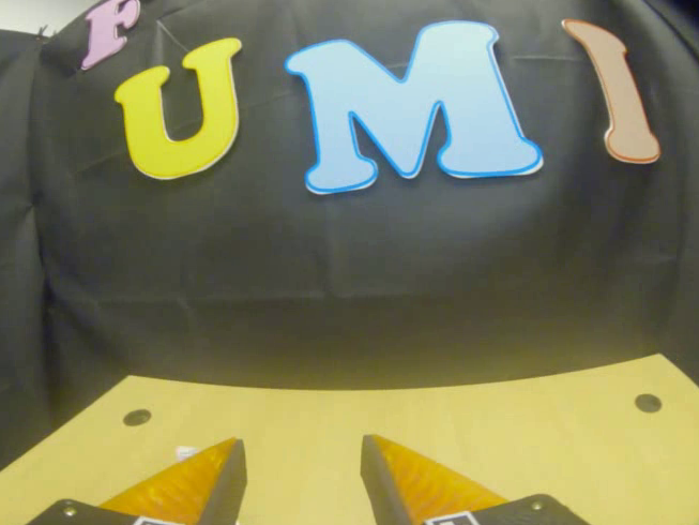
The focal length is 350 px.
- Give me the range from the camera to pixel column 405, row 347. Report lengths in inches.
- 21.7 in.
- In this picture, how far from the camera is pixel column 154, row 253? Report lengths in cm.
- 63.2 cm.
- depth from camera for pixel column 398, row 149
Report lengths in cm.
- 50.5 cm.
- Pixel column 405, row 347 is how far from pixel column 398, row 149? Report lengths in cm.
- 36.0 cm.
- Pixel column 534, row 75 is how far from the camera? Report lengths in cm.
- 39.9 cm.
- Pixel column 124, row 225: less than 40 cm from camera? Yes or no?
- No.
